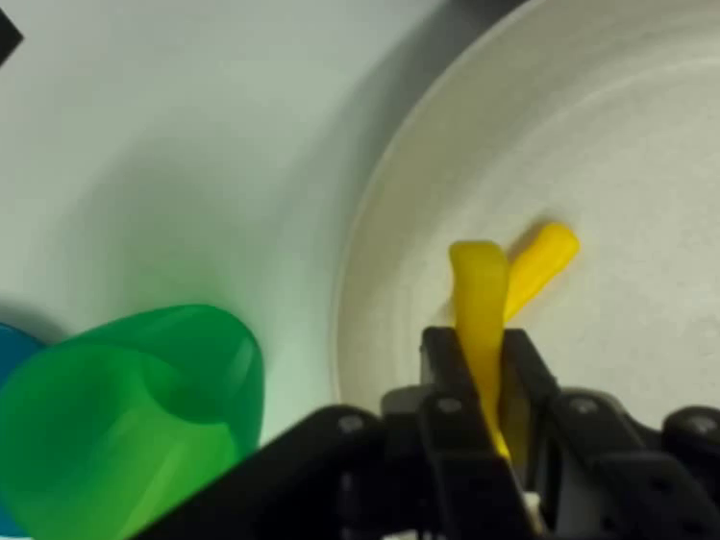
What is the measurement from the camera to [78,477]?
0.760 feet

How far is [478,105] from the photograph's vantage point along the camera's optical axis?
22.1cm

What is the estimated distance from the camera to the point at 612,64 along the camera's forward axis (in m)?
0.225

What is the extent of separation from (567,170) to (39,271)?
0.661ft

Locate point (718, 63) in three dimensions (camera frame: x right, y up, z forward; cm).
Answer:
(11.1, 6.4, 22.3)

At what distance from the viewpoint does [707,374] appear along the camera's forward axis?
249 mm

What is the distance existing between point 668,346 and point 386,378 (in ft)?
0.324

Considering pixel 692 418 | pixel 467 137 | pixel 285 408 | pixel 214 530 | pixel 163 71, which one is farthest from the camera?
pixel 285 408

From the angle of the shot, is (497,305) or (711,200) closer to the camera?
(497,305)

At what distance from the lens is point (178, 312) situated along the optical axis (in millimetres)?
236

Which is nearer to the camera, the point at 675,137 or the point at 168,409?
the point at 675,137

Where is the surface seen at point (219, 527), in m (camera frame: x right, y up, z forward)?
(-0.019, -0.035, 0.094)

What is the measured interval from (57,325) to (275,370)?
0.297 feet

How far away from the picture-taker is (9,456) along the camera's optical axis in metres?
0.208

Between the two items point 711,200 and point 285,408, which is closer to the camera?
point 711,200

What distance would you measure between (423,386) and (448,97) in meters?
0.102

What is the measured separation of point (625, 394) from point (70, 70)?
9.10 inches

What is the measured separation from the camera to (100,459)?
0.802 ft

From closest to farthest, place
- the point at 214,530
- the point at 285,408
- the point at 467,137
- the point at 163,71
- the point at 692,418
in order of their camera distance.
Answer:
the point at 214,530
the point at 692,418
the point at 467,137
the point at 163,71
the point at 285,408

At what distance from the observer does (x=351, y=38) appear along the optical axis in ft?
0.791

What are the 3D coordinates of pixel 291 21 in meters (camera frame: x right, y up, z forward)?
(-0.023, 0.085, 0.242)

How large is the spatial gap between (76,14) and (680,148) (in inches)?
8.29

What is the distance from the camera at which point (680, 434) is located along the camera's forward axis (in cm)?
11.8
